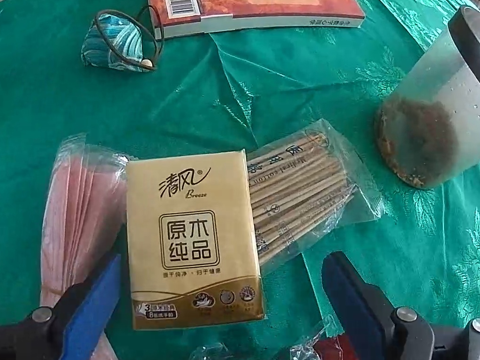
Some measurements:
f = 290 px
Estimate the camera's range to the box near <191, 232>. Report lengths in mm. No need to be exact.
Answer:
113mm.
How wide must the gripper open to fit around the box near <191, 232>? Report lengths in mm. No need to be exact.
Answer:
52mm.
